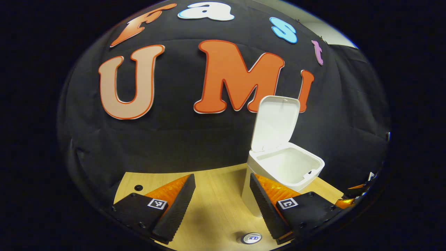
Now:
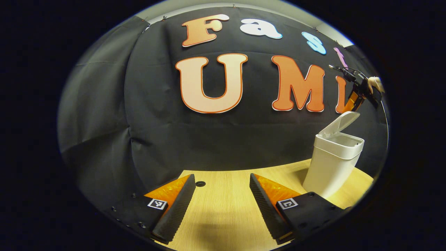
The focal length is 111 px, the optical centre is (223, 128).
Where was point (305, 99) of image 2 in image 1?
[246, 97]
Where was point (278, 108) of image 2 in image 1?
[202, 111]
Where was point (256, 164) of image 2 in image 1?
[189, 169]
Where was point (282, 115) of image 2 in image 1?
[212, 118]
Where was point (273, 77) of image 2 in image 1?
[197, 70]
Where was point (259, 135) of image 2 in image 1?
[181, 142]
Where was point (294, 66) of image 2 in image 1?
[234, 54]
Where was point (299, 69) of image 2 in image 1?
[242, 57]
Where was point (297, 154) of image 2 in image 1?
[235, 158]
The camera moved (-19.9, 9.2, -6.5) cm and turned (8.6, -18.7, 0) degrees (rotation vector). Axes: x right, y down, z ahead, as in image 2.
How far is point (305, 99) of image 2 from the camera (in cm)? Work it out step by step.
Match in image 1: (246, 97)
Lens distortion: too large to triangulate
Depth ≈ 44.7 cm
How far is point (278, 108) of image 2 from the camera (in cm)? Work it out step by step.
Match in image 1: (202, 111)
Lens distortion: too large to triangulate
Depth ≈ 46.9 cm
